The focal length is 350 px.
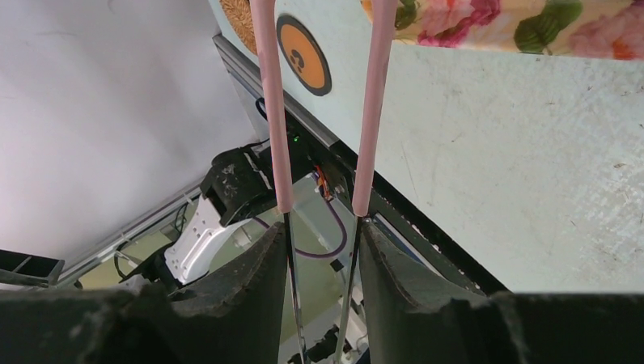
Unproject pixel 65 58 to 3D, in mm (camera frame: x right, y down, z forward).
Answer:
(-394, -189, 531)

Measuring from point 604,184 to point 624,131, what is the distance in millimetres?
29

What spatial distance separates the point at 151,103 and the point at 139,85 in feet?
0.135

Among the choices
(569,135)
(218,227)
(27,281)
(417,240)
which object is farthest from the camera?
(218,227)

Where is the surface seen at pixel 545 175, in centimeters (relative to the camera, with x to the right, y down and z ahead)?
(11.2, -0.3, 17.1)

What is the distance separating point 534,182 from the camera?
18.0cm

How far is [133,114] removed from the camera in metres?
0.645

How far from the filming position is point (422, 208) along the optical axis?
0.312 metres

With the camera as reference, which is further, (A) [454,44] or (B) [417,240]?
(B) [417,240]

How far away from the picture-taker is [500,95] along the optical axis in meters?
0.167

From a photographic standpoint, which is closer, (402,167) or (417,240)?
(402,167)

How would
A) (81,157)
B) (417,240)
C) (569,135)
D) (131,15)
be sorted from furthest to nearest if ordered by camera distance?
(81,157) > (131,15) > (417,240) > (569,135)

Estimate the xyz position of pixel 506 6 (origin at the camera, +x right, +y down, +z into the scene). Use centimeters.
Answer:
(7.2, -6.9, 13.4)

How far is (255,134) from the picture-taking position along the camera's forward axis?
2.782ft

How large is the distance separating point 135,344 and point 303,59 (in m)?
0.327

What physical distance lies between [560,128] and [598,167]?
0.022m

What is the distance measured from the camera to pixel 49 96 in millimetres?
549

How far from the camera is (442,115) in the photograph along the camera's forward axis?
0.698 ft

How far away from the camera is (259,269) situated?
0.091 meters

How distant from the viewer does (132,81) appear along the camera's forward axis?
1.993 feet

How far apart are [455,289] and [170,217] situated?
2.751 ft

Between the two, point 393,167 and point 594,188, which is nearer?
point 594,188

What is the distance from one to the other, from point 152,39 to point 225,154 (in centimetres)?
29.1
